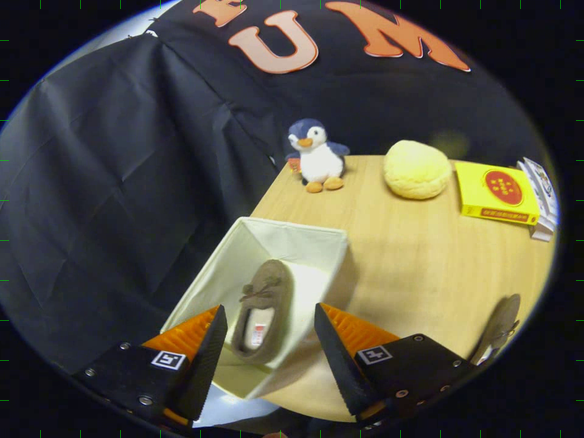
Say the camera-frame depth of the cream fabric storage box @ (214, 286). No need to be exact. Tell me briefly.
Somewhere near 293 mm.
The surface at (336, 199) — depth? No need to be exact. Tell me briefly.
About 535 mm.
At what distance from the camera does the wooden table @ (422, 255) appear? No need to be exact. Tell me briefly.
Around 332 mm.
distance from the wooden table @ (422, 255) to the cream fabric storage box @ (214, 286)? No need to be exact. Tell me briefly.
Around 392 mm, point to point.
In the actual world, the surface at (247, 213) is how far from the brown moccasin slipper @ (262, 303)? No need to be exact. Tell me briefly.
Approximately 761 mm.
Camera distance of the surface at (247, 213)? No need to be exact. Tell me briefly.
1030 mm from the camera.
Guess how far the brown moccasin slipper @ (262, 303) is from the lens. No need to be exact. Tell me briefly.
About 322 mm.
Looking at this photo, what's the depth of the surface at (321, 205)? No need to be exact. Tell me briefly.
About 546 mm.
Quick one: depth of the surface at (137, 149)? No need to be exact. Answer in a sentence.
It's about 560 mm away.
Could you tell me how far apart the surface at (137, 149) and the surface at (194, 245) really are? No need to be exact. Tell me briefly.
545 mm
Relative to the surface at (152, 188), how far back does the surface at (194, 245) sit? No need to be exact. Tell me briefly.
Around 171 mm deeper.
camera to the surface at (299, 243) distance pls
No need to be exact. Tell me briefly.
About 320 mm.
